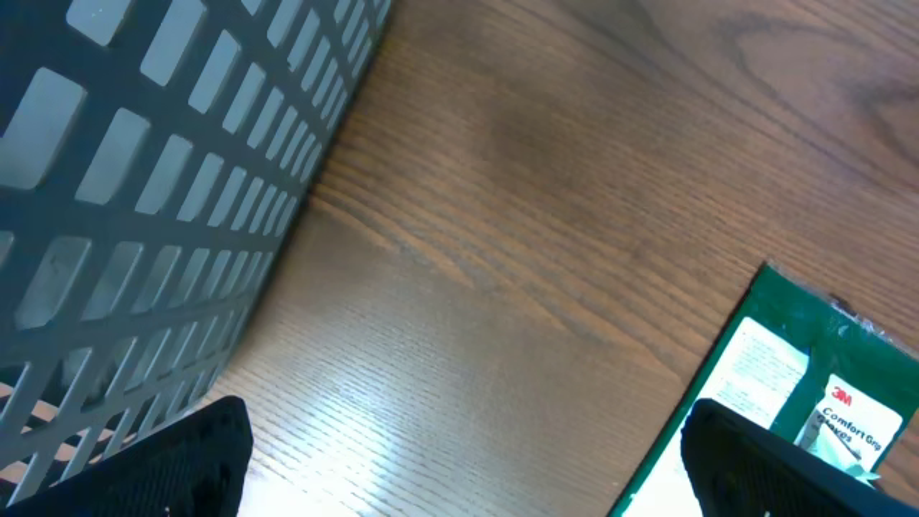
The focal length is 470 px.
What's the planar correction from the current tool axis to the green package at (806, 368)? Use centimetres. right by 23.8 centimetres; down by 13.6 centimetres
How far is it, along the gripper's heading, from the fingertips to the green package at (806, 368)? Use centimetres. 18.3 centimetres
